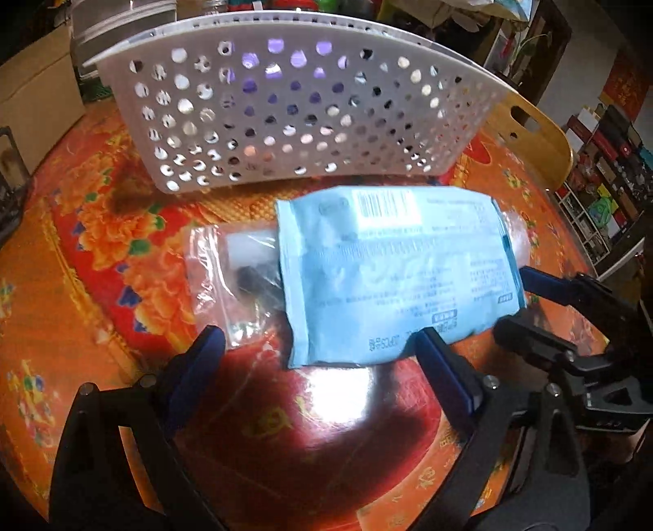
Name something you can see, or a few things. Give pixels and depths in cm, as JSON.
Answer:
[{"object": "light blue soft packet", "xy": [392, 274], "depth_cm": 11.7}, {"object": "white perforated basket", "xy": [286, 119], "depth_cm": 12.5}]

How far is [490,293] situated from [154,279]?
20.6cm

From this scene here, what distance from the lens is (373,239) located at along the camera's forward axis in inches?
4.76

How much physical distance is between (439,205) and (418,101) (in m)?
0.069

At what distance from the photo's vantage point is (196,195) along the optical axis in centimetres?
17.4

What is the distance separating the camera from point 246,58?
3.35 inches

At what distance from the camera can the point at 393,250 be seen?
120 mm

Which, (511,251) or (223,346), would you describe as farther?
(511,251)

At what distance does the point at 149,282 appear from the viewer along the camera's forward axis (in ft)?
0.437

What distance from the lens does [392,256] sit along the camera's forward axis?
119mm

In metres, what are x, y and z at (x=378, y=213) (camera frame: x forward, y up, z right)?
(0.124, 0.022, 0.030)

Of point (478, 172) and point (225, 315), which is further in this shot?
point (478, 172)

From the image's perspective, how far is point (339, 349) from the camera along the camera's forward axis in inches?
4.26

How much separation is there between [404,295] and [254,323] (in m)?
0.079

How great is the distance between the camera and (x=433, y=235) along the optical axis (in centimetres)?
12.5

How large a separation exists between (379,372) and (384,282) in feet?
0.178

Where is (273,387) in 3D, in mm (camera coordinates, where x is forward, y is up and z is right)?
(116, -67, -24)

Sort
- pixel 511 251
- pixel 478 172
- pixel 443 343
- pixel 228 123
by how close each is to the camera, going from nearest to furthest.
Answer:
pixel 443 343 < pixel 228 123 < pixel 511 251 < pixel 478 172
